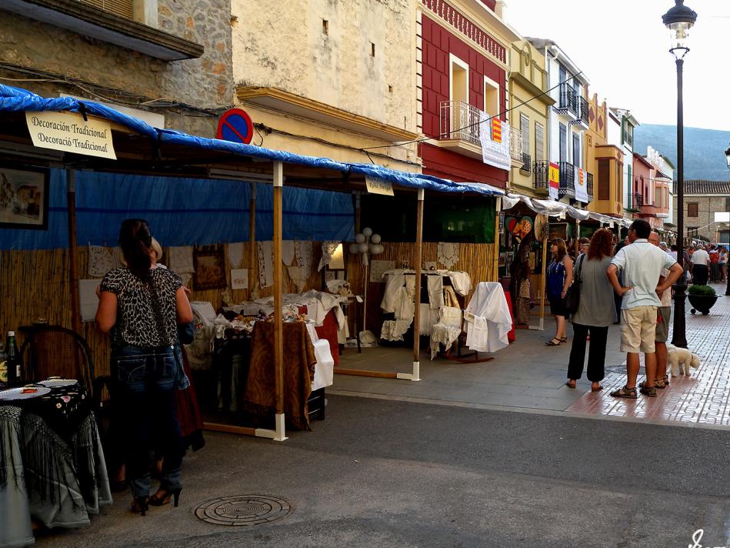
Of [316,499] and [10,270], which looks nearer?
[316,499]

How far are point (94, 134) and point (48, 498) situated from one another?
2232 mm

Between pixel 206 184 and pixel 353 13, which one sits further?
pixel 353 13

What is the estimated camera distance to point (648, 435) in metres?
6.68

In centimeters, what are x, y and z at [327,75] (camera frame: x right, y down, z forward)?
(-72, -378, 1445)

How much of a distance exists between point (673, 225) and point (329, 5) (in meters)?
57.8

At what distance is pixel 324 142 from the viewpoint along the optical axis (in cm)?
1480

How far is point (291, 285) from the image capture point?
10872 millimetres

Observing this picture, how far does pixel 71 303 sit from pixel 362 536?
170 inches

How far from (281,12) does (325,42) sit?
114 cm

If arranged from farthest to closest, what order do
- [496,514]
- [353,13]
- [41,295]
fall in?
[353,13] > [41,295] > [496,514]

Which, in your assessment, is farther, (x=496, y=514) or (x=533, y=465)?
(x=533, y=465)

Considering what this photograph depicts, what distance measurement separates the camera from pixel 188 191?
858 centimetres

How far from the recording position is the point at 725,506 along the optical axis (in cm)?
493

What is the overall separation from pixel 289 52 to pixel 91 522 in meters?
10.4

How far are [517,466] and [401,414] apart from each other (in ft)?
6.30

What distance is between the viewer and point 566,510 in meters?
4.87

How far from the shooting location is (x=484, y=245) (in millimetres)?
11518

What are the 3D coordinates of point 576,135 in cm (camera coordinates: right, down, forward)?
(943, -619, 3369)

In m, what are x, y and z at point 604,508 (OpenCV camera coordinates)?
(1.56, 1.53, 4.90)

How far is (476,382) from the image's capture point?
30.4ft

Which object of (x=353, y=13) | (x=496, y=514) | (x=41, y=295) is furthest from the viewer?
(x=353, y=13)

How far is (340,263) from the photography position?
1156 centimetres
